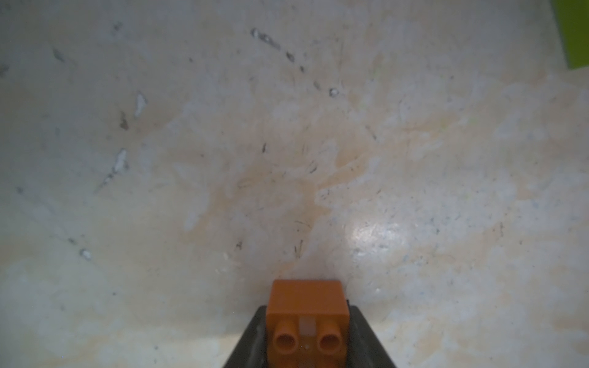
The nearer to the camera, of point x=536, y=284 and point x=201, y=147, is point x=201, y=147.
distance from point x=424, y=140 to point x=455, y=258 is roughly 5.3 cm
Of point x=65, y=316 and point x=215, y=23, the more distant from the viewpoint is point x=65, y=316.
